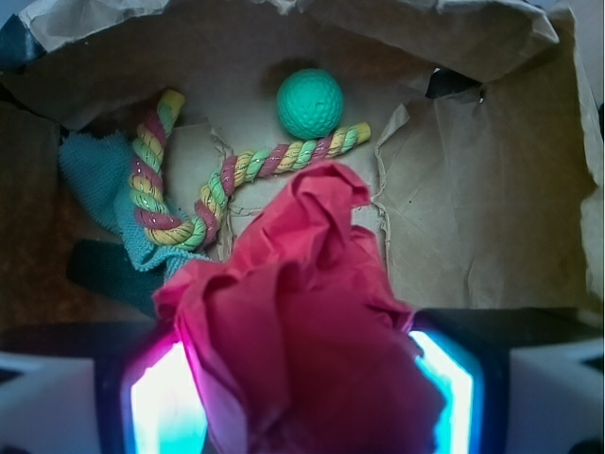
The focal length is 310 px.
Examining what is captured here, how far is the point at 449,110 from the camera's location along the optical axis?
213 mm

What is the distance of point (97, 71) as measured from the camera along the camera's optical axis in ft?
0.55

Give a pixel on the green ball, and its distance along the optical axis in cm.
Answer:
[309, 104], 18.7 cm

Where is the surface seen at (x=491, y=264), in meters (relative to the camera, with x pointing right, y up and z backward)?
(0.136, -0.023, -0.203)

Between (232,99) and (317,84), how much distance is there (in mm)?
64

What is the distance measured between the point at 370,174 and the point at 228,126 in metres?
0.11

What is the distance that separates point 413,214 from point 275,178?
0.332 ft

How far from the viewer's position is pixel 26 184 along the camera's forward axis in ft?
0.59

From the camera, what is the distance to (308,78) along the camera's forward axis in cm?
18.7

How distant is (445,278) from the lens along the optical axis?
0.22m

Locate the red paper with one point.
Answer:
(307, 340)

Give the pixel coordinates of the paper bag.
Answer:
(491, 189)

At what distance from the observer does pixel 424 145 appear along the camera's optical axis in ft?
0.72

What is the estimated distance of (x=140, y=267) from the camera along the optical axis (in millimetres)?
178

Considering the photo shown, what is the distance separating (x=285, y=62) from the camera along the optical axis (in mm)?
201

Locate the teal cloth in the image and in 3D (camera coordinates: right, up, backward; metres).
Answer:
[95, 181], at (-0.123, 0.031, -0.193)

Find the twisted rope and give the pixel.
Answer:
[204,195]

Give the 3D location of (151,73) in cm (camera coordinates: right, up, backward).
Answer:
(-8.3, 9.6, -18.5)

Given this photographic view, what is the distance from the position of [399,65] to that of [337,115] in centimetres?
6.2
